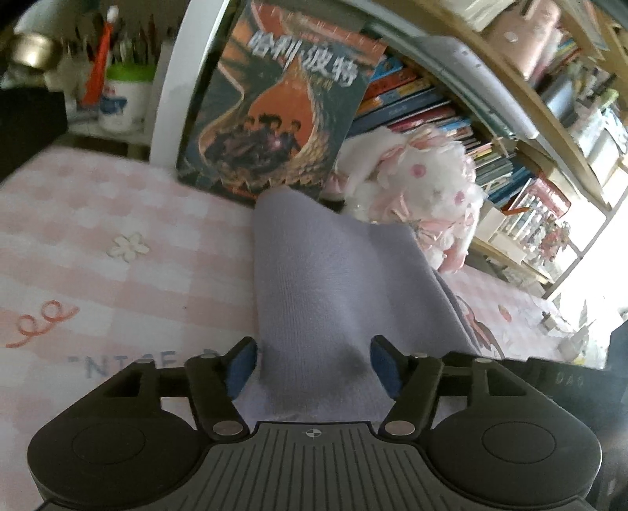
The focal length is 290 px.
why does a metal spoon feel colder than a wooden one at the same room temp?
Metal conducts heat away from your hand faster than wood does.
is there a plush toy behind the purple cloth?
yes, a white and pink one
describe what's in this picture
A black two-fingered gripper is over a pink checked tabletop with a lilac cloth on it, with an illustrated book, a plush toy and shelves of books behind.
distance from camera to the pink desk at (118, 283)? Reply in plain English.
The camera is 18.6 centimeters from the pink desk at (118, 283).
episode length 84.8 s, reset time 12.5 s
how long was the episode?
84.8 s
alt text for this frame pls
Robot gripper at a lilac cloth on a pink gingham table, with books and a plush toy in the background.
